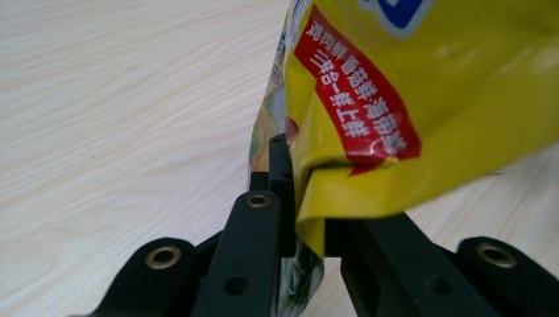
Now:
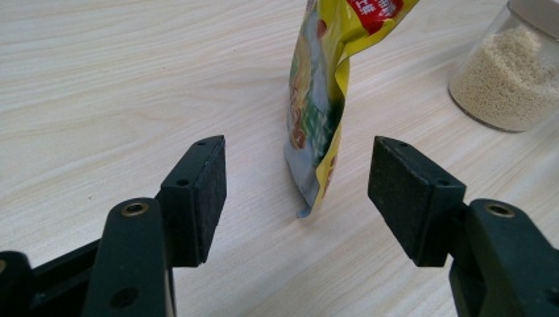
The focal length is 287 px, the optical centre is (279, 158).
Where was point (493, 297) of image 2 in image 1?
on the gripper
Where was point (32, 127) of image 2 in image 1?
out of view
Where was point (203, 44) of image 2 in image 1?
[142, 114]
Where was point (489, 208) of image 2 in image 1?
on the gripper
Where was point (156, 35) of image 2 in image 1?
[85, 111]
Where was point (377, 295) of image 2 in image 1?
out of view
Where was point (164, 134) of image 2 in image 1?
[91, 253]
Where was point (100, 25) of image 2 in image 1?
[18, 109]
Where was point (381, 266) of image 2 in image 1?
out of view
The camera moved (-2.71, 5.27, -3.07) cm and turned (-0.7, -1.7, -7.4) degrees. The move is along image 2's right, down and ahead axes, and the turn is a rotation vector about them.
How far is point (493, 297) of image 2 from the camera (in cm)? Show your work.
Match in image 1: it moves with the camera, so can't triangulate
Depth ~ 5.5 cm
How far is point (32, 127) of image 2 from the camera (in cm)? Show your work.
Match in image 1: out of view, so can't triangulate
Depth ~ 17.9 cm
